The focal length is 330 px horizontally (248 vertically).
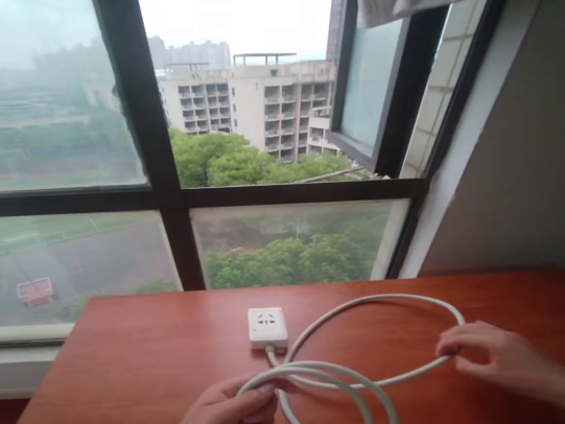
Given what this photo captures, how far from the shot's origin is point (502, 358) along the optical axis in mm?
328

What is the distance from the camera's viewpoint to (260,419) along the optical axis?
252 millimetres

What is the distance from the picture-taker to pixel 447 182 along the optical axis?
0.685 m

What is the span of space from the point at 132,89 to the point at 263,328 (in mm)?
525

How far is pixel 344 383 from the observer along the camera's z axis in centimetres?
28.3

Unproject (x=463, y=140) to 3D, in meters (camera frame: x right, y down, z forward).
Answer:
(0.305, -0.155, 0.645)

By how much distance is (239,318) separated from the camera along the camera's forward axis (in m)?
0.522

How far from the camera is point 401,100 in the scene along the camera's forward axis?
0.690 metres

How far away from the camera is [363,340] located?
45.6 centimetres

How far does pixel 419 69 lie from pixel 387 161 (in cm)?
19.8

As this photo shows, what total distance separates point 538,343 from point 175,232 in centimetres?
66.2

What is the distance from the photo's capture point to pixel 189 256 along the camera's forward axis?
2.464 ft

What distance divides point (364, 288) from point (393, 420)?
0.373 m

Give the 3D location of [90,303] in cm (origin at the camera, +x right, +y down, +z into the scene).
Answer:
(-33.6, 20.6, 51.8)

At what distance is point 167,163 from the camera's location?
0.618 meters

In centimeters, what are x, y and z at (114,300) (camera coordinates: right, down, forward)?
(-29.8, 20.2, 53.2)
